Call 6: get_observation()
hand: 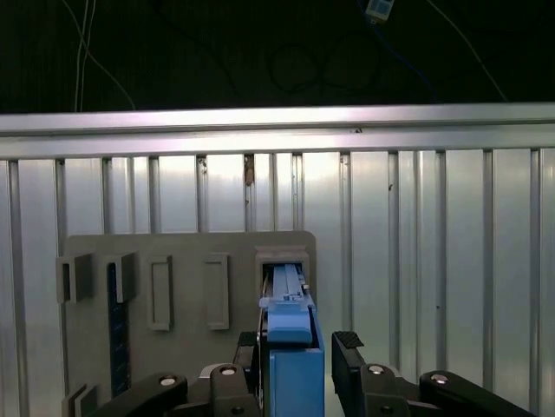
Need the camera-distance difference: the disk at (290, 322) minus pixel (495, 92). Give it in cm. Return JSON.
{"answer_cm": -98.1}
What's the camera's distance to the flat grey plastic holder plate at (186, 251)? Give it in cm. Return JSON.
{"answer_cm": 28.0}
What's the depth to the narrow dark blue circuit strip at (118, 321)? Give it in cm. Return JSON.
{"answer_cm": 26.8}
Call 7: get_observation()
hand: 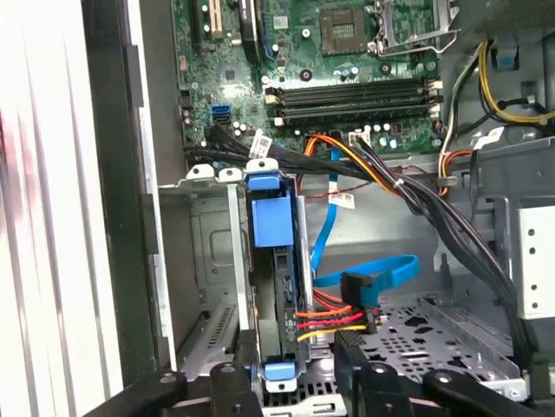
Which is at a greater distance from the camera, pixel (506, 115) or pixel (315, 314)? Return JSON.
{"answer": "pixel (506, 115)"}
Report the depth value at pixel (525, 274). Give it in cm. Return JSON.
{"answer_cm": 18.5}
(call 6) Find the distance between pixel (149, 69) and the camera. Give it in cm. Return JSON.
{"answer_cm": 112.0}
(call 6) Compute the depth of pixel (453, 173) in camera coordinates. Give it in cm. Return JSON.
{"answer_cm": 28.8}
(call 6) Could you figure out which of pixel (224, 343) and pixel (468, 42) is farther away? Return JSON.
{"answer": "pixel (468, 42)"}
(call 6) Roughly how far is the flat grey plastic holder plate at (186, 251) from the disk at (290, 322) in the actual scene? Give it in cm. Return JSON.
{"answer_cm": 16.8}
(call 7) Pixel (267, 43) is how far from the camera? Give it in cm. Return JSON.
{"answer_cm": 31.6}
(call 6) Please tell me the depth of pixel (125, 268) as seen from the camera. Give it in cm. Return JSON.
{"answer_cm": 26.5}
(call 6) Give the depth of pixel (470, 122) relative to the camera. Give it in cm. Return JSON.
{"answer_cm": 28.4}
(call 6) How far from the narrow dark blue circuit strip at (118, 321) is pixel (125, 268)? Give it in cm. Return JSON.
{"answer_cm": 4.3}
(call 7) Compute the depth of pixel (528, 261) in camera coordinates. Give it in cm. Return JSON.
{"answer_cm": 18.4}
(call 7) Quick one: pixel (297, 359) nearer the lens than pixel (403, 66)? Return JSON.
{"answer": true}
